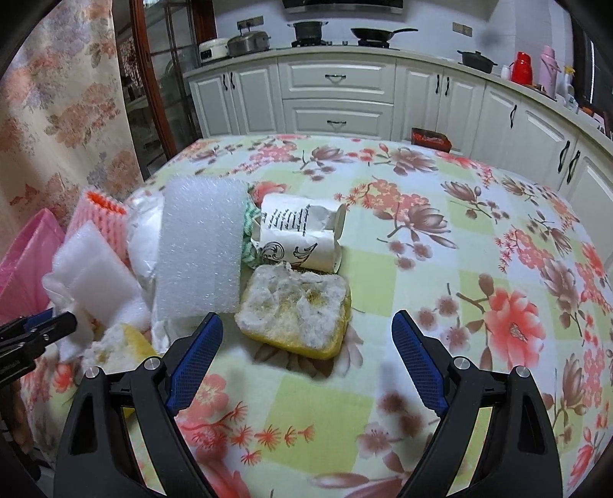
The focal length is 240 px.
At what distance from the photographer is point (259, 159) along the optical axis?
327 mm

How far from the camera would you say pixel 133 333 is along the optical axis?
130 mm

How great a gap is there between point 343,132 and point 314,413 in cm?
163.1

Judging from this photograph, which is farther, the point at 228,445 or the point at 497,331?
the point at 497,331

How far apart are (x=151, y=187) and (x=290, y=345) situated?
13.95 inches

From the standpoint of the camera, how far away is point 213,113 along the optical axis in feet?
4.988

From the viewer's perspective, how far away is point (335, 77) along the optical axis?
1.165 meters

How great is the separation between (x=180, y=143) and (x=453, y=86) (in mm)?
2155

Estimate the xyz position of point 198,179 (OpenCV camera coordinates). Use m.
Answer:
(-0.066, -0.044, 0.128)

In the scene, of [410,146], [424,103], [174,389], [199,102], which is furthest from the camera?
[199,102]

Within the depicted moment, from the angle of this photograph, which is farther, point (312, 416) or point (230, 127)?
point (230, 127)

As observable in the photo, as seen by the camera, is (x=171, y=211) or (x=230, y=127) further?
(x=230, y=127)

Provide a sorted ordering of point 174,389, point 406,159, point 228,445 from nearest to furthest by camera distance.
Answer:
point 174,389 < point 228,445 < point 406,159

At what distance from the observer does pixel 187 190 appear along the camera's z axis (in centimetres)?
12.4

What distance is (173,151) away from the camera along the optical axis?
1617 millimetres

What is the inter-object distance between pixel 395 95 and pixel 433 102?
9.87 inches

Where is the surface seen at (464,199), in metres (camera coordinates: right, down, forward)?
(0.192, -0.066, 0.238)

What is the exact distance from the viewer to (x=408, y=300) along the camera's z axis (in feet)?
0.525

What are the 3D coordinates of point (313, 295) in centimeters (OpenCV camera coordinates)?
(0.3, 2.4, 13.6)

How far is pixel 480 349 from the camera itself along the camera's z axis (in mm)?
126

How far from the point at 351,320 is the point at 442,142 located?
1419mm

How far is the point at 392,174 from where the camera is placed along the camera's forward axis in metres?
0.275

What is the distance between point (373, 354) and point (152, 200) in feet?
0.668
